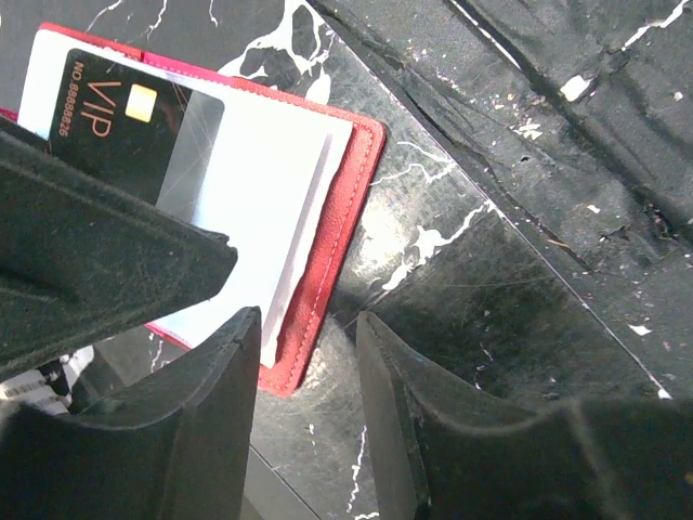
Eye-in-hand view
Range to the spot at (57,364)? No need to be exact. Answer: ~21 centimetres
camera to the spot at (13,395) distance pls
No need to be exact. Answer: ~19 centimetres
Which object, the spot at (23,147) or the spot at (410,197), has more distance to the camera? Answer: the spot at (410,197)
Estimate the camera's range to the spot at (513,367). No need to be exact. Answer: ~15 centimetres
